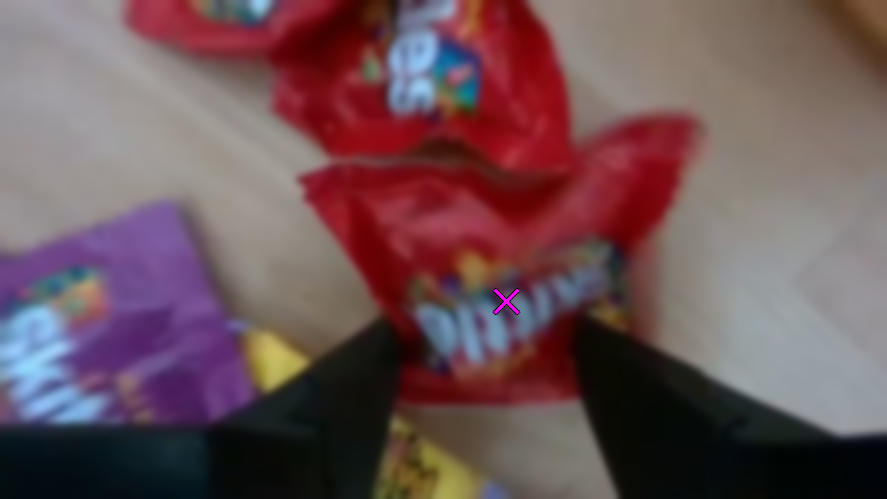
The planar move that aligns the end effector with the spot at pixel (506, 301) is 0 centimetres right and 2 centimetres up.
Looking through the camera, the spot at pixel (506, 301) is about 8 centimetres away.
